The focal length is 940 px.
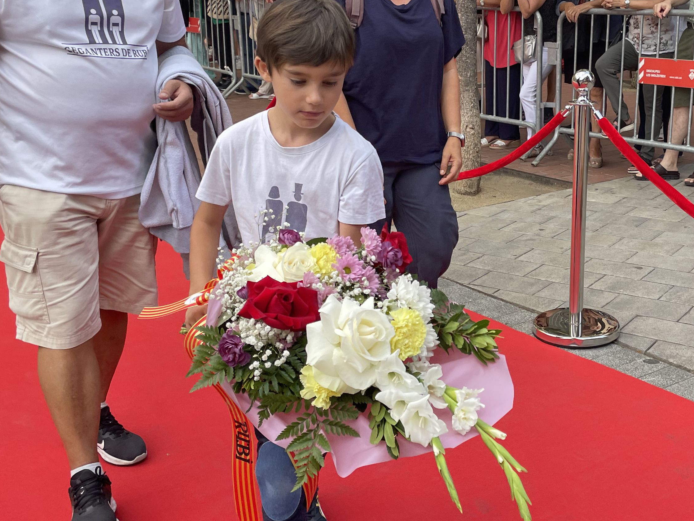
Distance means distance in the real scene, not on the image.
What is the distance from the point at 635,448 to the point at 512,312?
148 cm

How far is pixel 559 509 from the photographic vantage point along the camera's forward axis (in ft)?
9.88

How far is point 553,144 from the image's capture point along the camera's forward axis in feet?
27.7

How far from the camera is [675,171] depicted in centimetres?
725

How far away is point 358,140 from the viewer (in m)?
2.55

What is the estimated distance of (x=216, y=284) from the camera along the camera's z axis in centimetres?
215

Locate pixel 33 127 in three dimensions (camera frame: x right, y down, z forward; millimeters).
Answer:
(-911, -394, 2849)

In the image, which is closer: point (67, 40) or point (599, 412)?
point (67, 40)

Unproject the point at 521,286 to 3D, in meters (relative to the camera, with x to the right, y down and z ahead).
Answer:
(0.96, 0.15, 5.10)

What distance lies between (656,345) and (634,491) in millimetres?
1287

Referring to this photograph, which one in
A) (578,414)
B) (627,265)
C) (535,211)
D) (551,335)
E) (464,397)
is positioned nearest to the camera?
(464,397)

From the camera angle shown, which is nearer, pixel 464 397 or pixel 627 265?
pixel 464 397

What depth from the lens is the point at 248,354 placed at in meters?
1.93

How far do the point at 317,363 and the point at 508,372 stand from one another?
1.69ft

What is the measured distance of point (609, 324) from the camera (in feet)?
14.4

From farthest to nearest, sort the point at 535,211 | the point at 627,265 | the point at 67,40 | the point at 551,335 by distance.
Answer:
the point at 535,211, the point at 627,265, the point at 551,335, the point at 67,40

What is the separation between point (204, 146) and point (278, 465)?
124 centimetres

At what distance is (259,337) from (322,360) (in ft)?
0.55

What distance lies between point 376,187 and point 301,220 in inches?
8.7

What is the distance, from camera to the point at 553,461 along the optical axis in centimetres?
329

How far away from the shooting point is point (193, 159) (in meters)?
3.04

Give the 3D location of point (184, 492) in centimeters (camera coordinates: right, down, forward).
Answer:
(-53, 77, 327)
